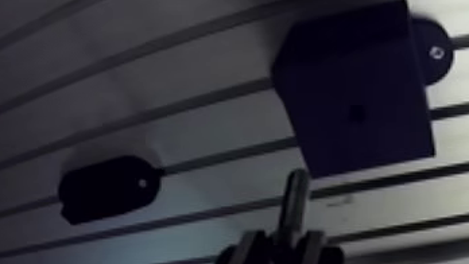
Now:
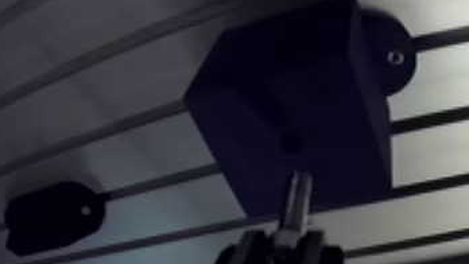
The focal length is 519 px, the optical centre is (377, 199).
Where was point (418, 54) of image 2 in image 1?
[455, 51]
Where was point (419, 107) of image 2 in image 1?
[452, 97]
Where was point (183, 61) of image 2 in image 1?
[254, 48]
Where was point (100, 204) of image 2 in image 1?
[156, 178]
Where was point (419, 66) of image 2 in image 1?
[456, 61]
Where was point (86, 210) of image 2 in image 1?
[143, 183]
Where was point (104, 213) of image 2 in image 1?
[158, 188]
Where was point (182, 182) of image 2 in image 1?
[237, 159]
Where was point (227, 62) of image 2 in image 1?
[304, 45]
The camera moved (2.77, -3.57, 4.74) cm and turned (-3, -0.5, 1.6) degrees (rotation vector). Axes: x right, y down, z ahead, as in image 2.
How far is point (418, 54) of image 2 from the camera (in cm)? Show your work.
Match in image 1: (455, 51)
Lens distortion: too large to triangulate
Estimated depth ≈ 27.0 cm
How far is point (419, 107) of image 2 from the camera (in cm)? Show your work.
Match in image 1: (452, 97)
Lens distortion: small
Without the rotation = (452, 97) rotated by (3, 0.5, -1.6) degrees = (454, 66)
Shift in y = 66 − 107 = -41 px
Pixels from centre = 66 − 199 = -133 px
Depth = (focal length × move down − pixels from centre × move ahead) ÷ shift = (519 × (-3.57) − (-133) × 4.74) ÷ (-41) = (-1852.83 − (-630.42)) ÷ (-41) = -1222.41 ÷ (-41) = 29.8 cm
